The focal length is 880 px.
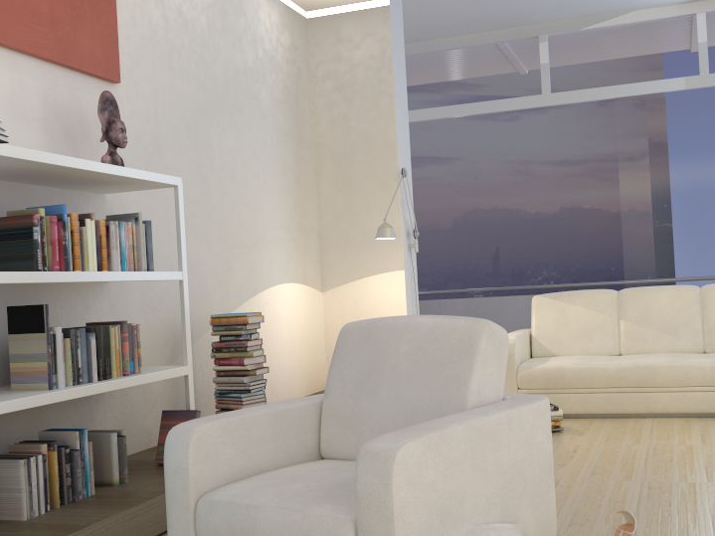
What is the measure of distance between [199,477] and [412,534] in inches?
31.0

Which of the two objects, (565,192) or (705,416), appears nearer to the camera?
(705,416)

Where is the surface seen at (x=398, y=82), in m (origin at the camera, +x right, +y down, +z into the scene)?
(0.33, -1.49, 7.08)

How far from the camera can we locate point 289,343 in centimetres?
654

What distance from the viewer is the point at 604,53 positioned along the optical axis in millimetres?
10061

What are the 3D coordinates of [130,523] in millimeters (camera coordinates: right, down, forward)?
(-872, 984, 3401)

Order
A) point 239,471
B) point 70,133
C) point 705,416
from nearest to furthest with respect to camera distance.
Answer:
point 239,471
point 70,133
point 705,416

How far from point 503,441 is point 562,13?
7.09 meters

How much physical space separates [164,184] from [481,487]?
96.5 inches

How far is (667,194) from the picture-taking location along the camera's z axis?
28.6 ft

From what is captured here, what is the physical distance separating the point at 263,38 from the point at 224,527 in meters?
4.57

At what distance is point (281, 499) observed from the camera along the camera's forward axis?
2.47m

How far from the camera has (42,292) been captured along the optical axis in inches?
160

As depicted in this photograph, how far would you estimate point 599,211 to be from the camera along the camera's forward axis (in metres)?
15.1

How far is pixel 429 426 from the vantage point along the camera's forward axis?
239 centimetres

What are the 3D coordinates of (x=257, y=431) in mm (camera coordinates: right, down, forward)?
(-327, 532, 2878)

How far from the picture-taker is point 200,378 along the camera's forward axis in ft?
17.4

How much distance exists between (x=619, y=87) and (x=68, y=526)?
729 centimetres

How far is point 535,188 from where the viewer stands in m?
14.7

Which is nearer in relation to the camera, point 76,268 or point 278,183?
point 76,268

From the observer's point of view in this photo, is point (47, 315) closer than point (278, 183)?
Yes

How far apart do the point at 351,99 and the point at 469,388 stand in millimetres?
4712

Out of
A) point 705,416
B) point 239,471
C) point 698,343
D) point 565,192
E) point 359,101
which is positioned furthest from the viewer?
point 565,192
